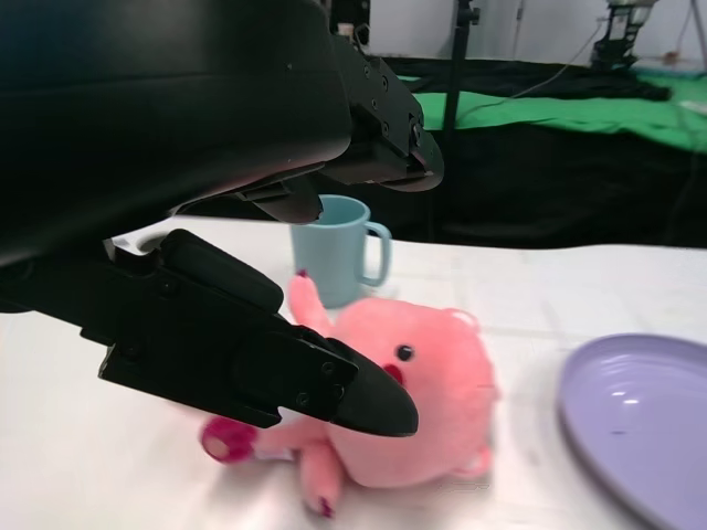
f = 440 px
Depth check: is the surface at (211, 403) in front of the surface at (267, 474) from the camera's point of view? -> yep
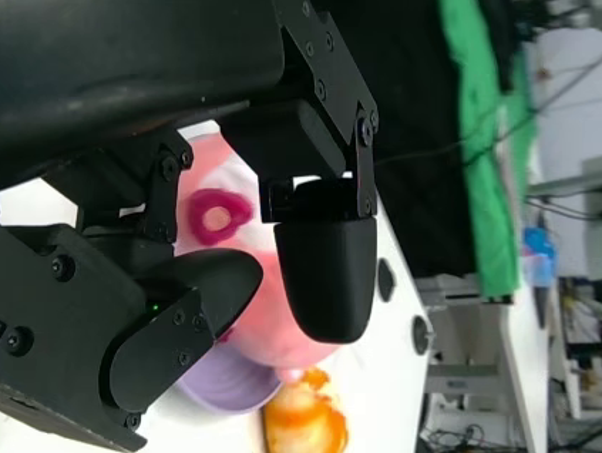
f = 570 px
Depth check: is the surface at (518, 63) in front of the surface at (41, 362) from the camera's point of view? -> nope
